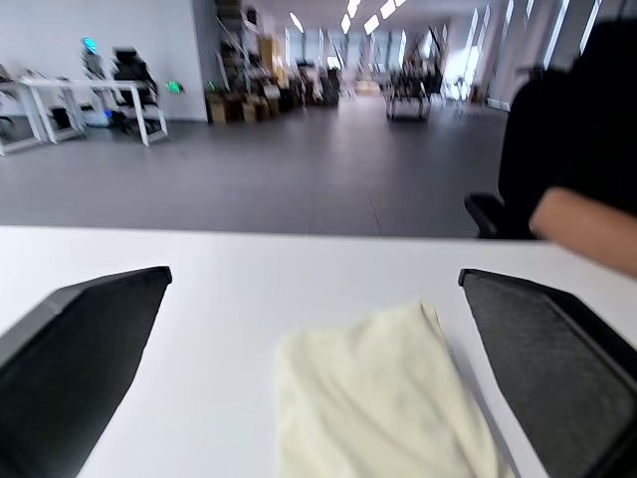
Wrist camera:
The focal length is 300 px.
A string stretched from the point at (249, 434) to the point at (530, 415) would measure 207 millimetres.
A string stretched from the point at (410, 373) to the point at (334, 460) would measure 100 millimetres.
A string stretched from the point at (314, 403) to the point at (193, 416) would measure 92 millimetres.
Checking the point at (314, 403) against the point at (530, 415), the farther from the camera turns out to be the point at (314, 403).
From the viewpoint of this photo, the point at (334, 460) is 209 millimetres away.
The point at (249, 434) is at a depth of 222 millimetres.
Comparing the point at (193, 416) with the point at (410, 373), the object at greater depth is the point at (410, 373).
